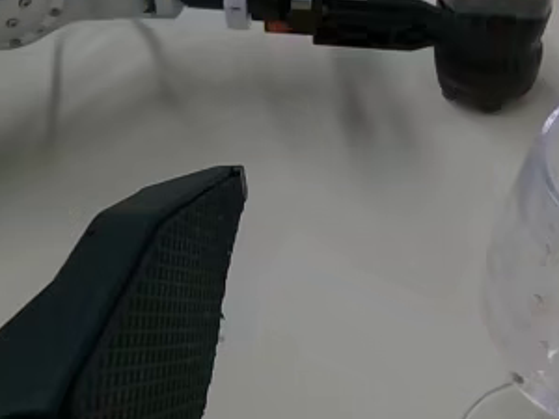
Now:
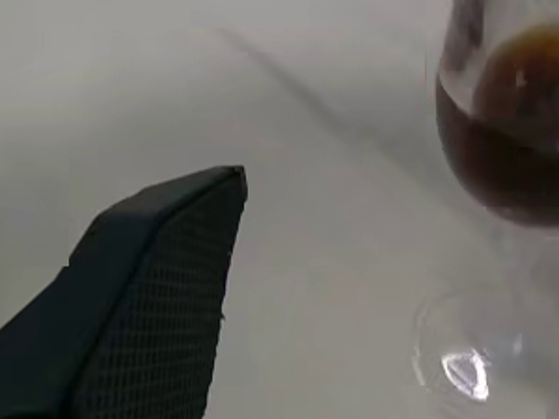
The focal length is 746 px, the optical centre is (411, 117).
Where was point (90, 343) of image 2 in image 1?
on the gripper
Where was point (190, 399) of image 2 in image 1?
on the gripper
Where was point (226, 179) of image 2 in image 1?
on the gripper
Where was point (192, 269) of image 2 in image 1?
on the gripper
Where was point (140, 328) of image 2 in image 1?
on the gripper
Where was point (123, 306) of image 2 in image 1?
on the gripper
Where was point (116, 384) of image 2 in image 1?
on the gripper
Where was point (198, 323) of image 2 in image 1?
on the gripper
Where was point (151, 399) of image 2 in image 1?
on the gripper
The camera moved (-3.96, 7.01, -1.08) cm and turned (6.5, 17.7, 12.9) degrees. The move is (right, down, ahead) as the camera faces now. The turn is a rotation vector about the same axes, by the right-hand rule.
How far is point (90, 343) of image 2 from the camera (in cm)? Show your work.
In image 1: it moves with the camera, so can't triangulate
Depth by eye ≈ 6.1 cm
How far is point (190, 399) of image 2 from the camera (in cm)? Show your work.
In image 1: it moves with the camera, so can't triangulate
Depth by eye ≈ 8.2 cm
